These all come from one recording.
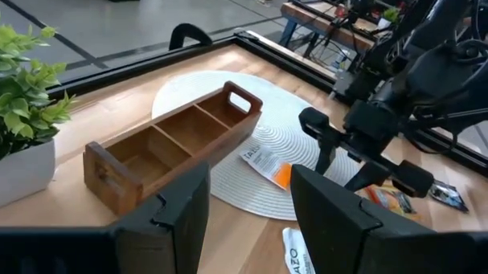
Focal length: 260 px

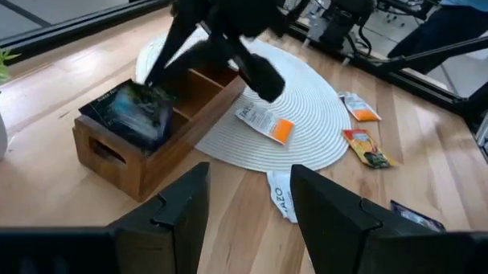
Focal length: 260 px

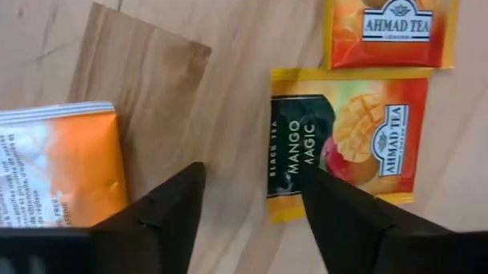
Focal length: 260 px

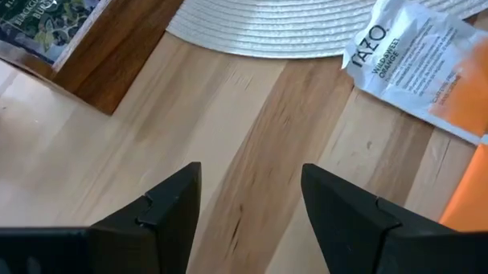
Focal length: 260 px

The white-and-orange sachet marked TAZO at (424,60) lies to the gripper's right.
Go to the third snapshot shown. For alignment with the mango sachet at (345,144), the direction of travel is right.
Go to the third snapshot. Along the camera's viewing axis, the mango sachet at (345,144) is 0.116 metres out.
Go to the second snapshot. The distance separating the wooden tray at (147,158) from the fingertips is 0.138 metres.
